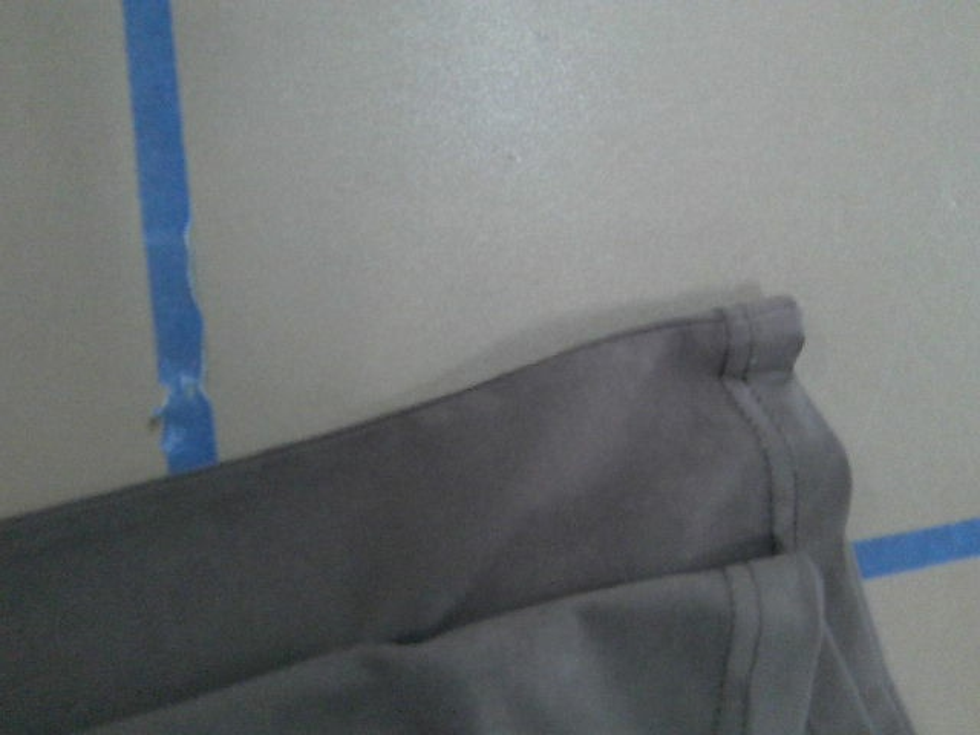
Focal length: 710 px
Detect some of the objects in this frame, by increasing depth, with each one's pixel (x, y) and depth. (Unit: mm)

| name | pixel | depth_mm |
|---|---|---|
| blue tape strip | [187, 443] | 147 |
| gray fabric garment | [637, 532] | 166 |
| blue tape strip | [919, 548] | 182 |

